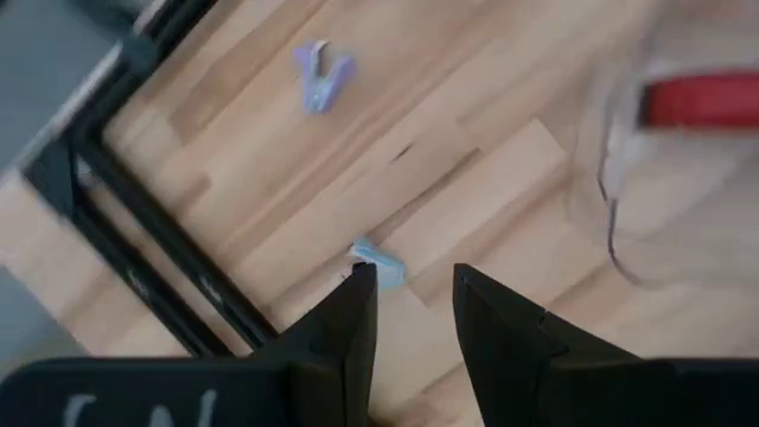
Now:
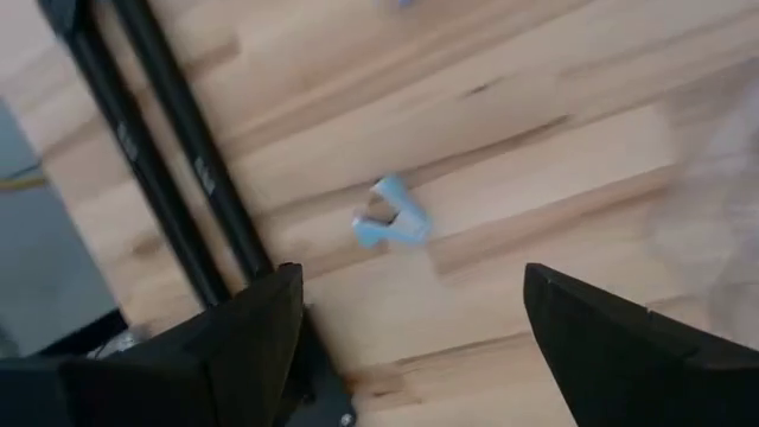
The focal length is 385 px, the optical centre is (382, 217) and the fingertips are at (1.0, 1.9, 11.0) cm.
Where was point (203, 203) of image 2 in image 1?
[216, 313]
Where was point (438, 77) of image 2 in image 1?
[370, 152]
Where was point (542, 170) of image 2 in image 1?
[473, 195]
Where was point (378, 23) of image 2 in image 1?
[310, 128]
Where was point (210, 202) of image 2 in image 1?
[221, 310]
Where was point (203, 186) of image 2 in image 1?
[211, 299]
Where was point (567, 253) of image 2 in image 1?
[517, 252]
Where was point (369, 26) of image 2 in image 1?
[304, 133]
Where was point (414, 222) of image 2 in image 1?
[391, 270]
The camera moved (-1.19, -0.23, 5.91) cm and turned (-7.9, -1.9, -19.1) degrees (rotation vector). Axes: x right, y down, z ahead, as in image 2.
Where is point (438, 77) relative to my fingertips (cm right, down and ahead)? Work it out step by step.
In image 1: (370, 152)
Lens distortion: small
Corrected for the turn = (370, 152) rotated by (7.9, 1.9, 19.1) degrees = (414, 98)
Parallax in x = 414 - 438 = -24 px
Pixels from centre = 414 - 382 = 32 px
Depth = (focal length · move right - pixels from centre · move ahead) / parallax = (385 · (-1.19) - 32 · 5.91) / (-24) = (-458.15 - 189.12) / (-24) = -647.27 / (-24) = 27.0 cm
Right of the camera = (x - centre x) · depth / focal length = (438 - 382) · 27.0 / 385 = 3.9 cm
Down from the camera = (y - centre y) · depth / focal length = (77 - 217) · 27.0 / 385 = -9.8 cm
From the fingertips = (right, down, depth) - fingertips = (3.9, -9.8, 27.0) - (1.0, 1.9, 11.0) = (2.9, -11.7, 16.0) cm
Between the fingers? no
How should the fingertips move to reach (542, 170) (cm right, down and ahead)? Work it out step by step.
In image 1: (473, 195)
Lens distortion: small
Corrected for the turn = (473, 195) rotated by (7.9, 1.9, 19.1) degrees = (499, 176)
Parallax in x = 499 - 542 = -43 px
Pixels from centre = 499 - 382 = 117 px
Depth = (focal length · move right - pixels from centre · move ahead) / parallax = (385 · (-1.19) - 117 · 5.91) / (-43) = (-458.15 - 691.47) / (-43) = -1149.62 / (-43) = 26.7 cm
Right of the camera = (x - centre x) · depth / focal length = (542 - 382) · 26.7 / 385 = 11.1 cm
Down from the camera = (y - centre y) · depth / focal length = (170 - 217) · 26.7 / 385 = -3.3 cm
From the fingertips = (right, down, depth) - fingertips = (11.1, -3.3, 26.7) - (1.0, 1.9, 11.0) = (10.1, -5.2, 15.7) cm
Between the fingers? no
